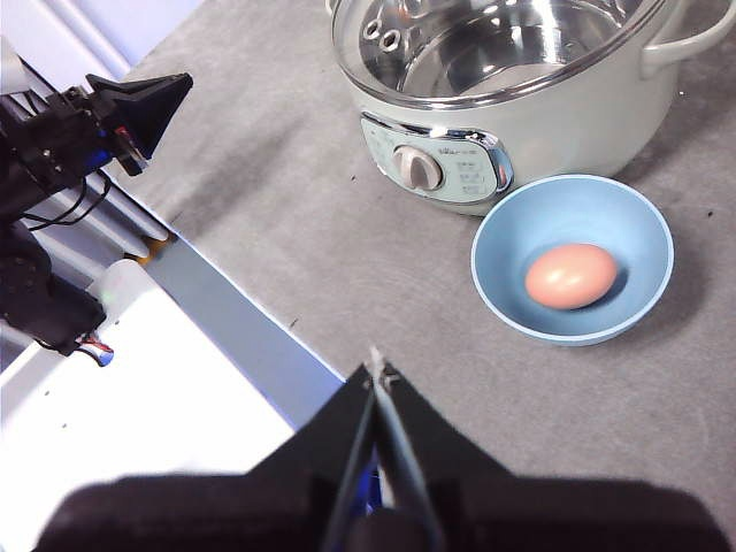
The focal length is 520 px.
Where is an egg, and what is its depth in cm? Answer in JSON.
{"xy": [569, 274], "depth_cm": 33.9}
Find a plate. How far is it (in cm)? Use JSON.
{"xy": [507, 289], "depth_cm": 37.3}
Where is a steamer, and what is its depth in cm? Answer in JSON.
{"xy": [551, 125], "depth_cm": 32.1}
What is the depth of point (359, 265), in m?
0.45
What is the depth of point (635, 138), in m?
0.36
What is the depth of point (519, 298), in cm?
37.2
